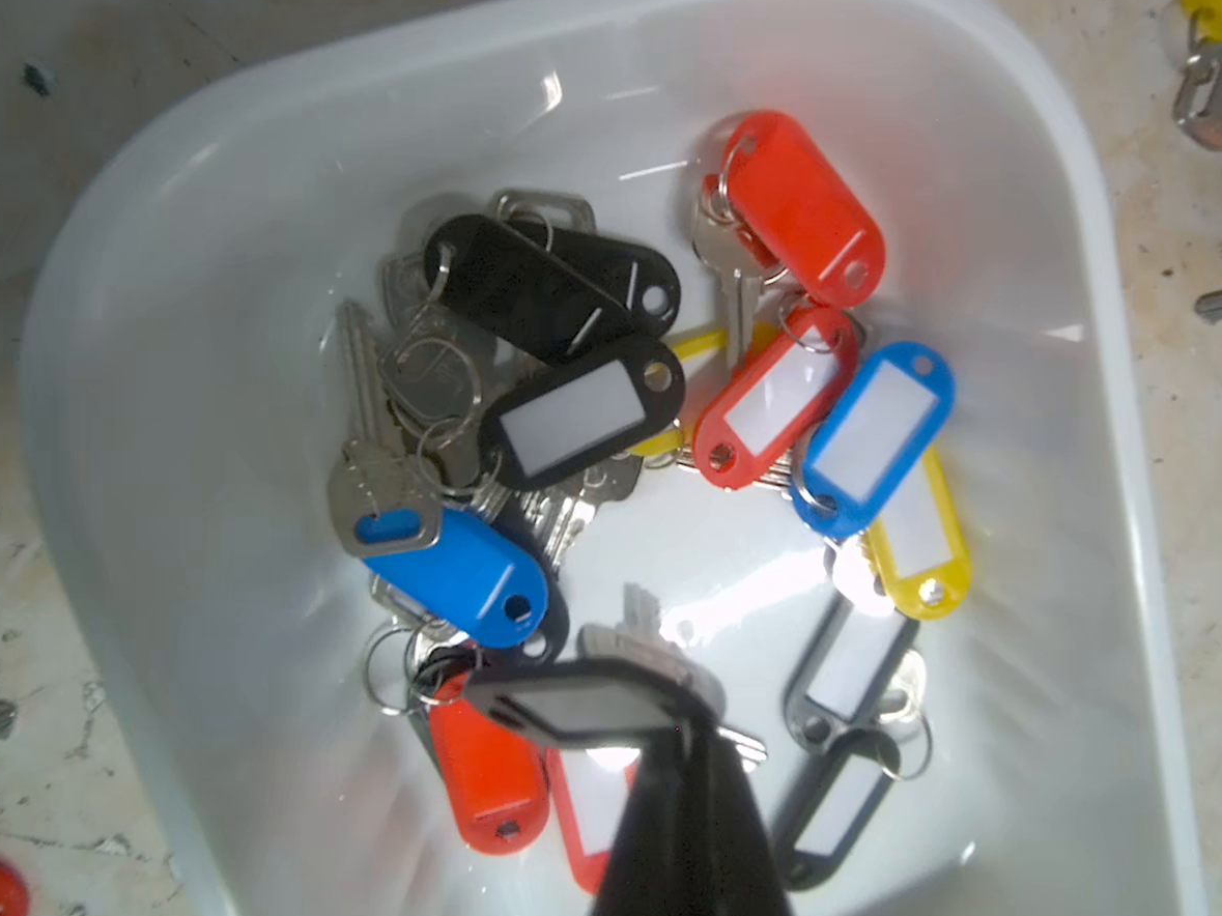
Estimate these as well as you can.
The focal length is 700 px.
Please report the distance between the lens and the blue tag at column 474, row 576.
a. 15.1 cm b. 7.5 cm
a

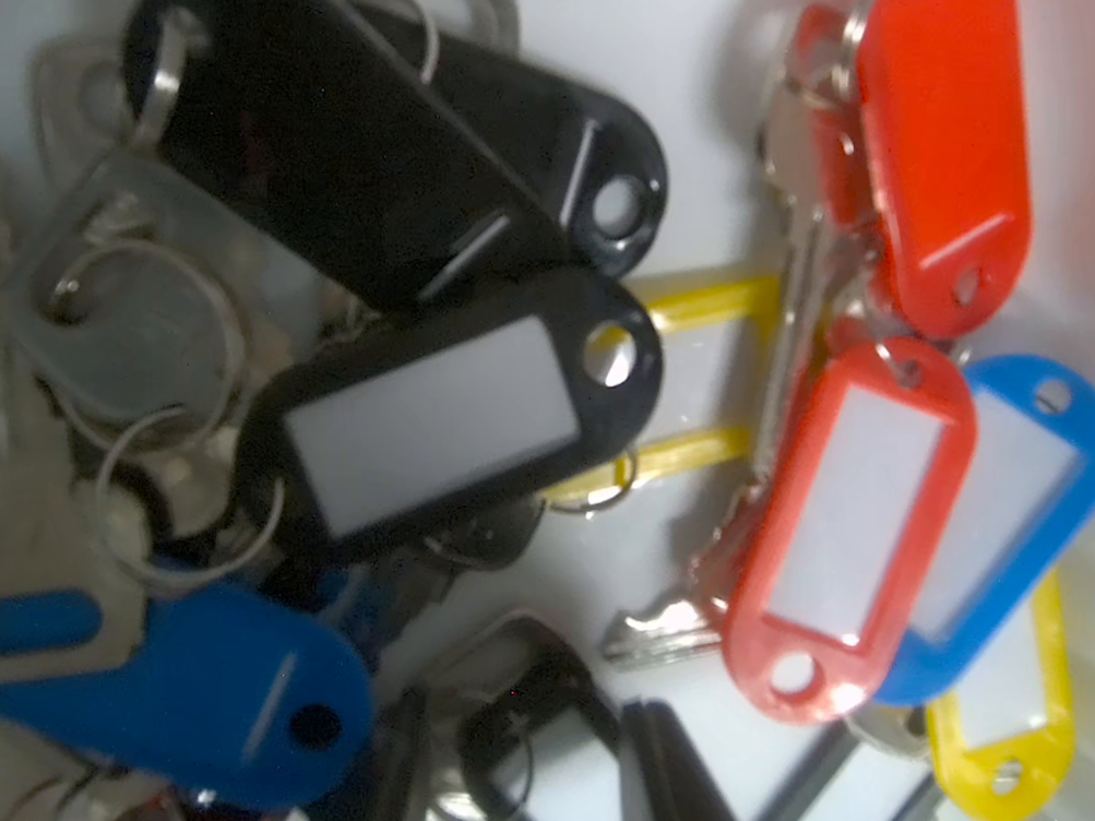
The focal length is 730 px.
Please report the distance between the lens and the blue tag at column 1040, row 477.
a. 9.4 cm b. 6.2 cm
a

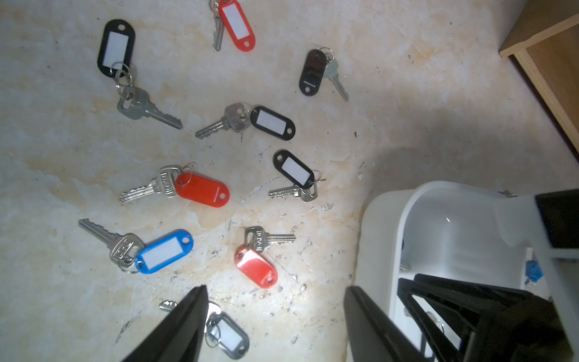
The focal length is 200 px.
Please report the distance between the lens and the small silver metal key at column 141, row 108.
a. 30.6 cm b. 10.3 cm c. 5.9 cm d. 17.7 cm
d

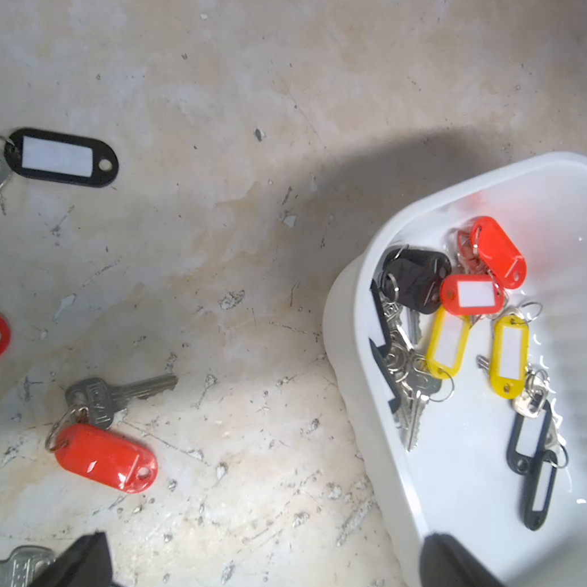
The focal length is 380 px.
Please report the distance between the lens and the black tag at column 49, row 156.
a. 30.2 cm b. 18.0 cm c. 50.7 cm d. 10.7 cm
b

